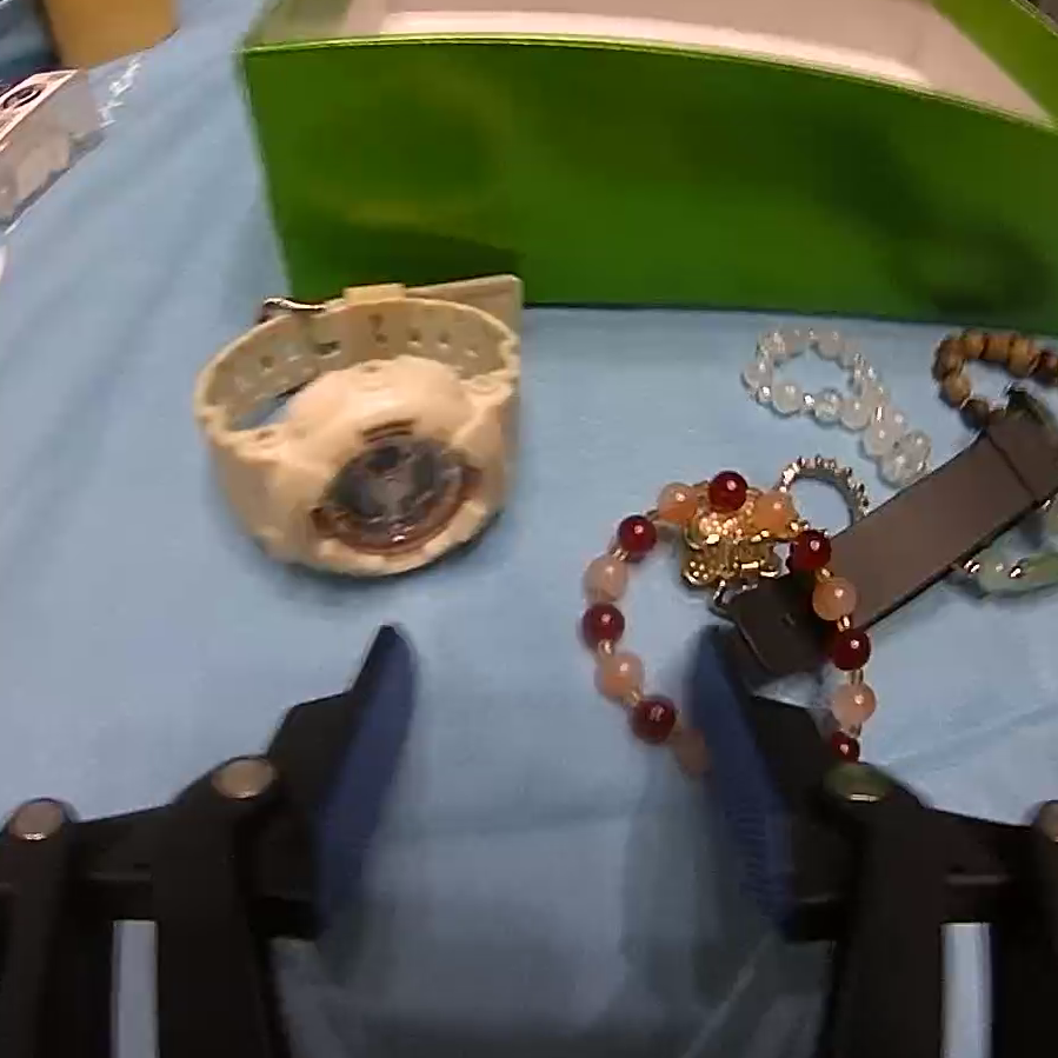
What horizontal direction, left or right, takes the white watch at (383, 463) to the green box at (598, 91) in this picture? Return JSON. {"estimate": "right"}
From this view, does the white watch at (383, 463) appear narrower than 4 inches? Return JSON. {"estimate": true}
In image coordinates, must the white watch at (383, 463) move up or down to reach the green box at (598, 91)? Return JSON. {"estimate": "up"}
